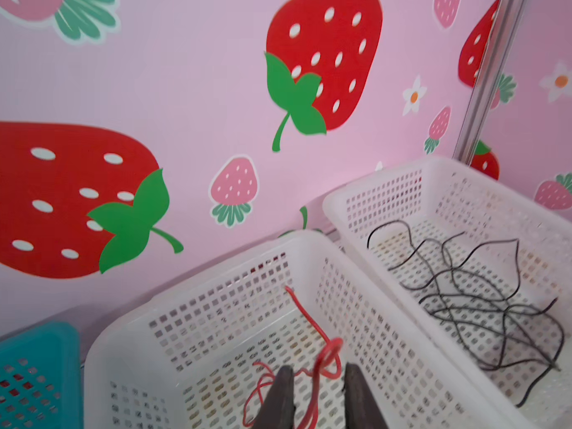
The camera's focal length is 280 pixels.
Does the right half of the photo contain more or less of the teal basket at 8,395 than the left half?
Less.
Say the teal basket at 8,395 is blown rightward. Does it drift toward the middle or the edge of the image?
The middle.
